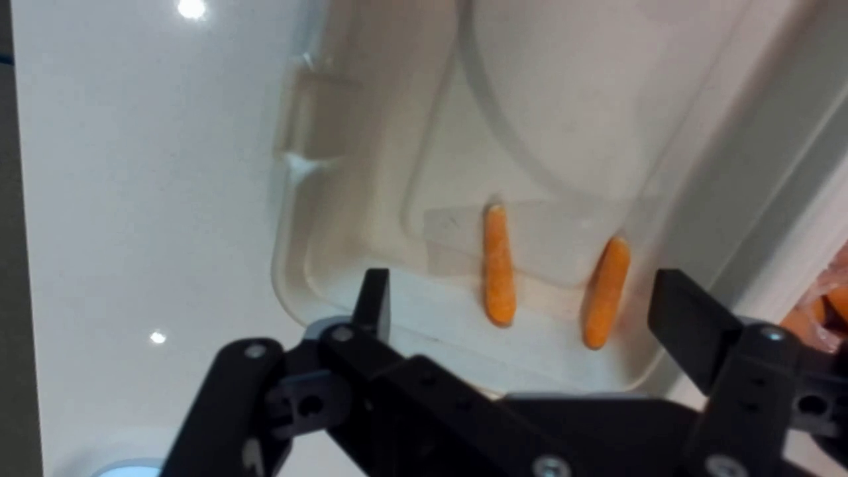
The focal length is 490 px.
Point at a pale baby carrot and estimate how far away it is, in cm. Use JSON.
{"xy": [613, 264], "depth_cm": 17.7}
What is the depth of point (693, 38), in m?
0.149
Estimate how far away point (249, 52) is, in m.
0.158
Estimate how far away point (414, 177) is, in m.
0.173
